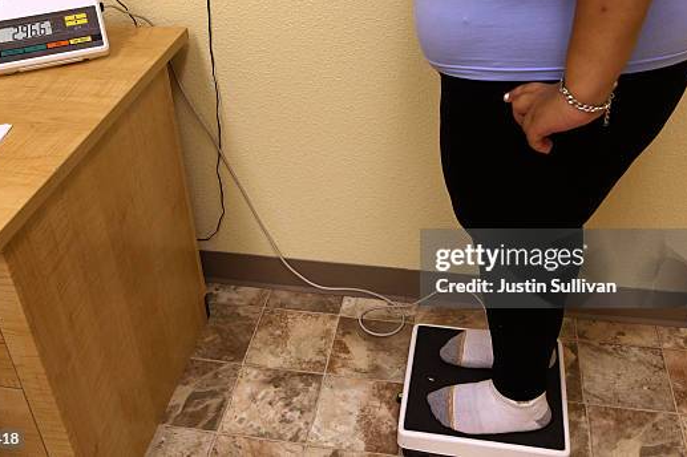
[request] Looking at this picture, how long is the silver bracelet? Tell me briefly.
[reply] 0.07 meters, roughly.
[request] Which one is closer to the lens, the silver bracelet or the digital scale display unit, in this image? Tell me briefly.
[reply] Going with the silver bracelet.
